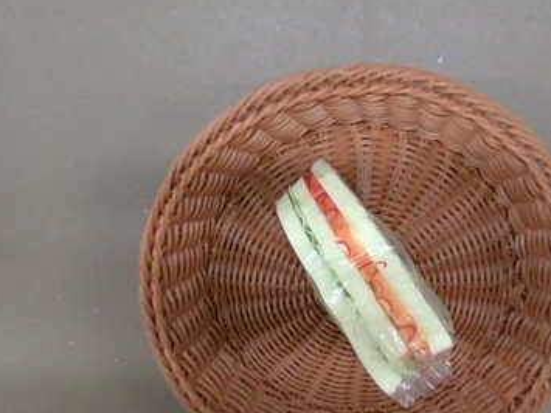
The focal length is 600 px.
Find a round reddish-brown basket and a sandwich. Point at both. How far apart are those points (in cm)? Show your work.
Round reddish-brown basket: pixel (214, 378), depth ≈ 43.4 cm
Sandwich: pixel (360, 284), depth ≈ 34.4 cm
Gap in the image plane ≈ 12.3 cm
Depth gap = 43.4 − 34.4 = 9.0 cm
Total distance = √(gap in the image plane² + depth gap²) = √(12.3² + 9.0²) = 15.2 cm
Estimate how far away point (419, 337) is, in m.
0.32
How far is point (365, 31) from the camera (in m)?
0.39
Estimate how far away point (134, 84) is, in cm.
40.5
